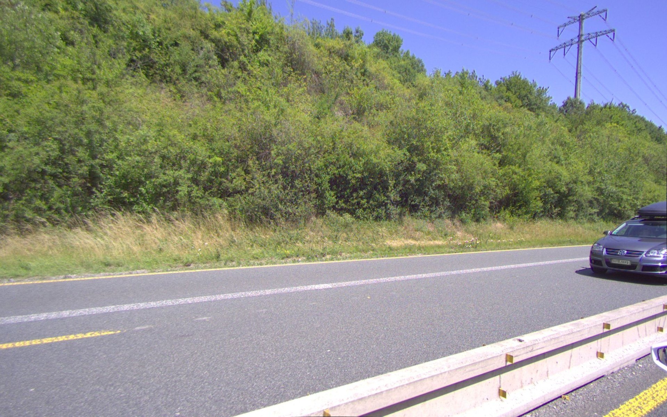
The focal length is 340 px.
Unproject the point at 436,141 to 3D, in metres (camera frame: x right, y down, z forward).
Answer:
(5.14, -3.41, 17.50)

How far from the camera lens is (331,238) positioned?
42.2 ft

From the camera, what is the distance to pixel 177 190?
10.6 meters

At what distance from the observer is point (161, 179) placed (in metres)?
10.7

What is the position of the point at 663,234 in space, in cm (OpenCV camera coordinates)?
(831, 58, 870)

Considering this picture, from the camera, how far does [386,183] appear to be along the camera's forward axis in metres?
16.1

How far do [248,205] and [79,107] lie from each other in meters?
5.66

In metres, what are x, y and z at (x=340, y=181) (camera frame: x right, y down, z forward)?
(0.19, -1.23, 14.92)

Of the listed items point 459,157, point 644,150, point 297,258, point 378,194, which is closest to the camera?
point 297,258

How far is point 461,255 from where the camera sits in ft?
36.8

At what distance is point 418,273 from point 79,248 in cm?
819

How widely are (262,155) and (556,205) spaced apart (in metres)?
20.4

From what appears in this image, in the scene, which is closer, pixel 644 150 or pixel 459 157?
pixel 459 157

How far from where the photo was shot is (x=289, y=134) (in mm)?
13385

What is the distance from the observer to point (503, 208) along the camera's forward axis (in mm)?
20708

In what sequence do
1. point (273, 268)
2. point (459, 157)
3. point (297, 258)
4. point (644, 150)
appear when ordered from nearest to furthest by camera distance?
point (273, 268), point (297, 258), point (459, 157), point (644, 150)

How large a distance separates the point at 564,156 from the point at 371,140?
21084 mm

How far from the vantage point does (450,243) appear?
14.2 metres

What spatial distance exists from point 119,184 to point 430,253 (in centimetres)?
1021

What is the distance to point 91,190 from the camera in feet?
36.2

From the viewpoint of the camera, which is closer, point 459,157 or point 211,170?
point 211,170

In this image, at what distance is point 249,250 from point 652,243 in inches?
412

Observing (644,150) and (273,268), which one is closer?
(273,268)
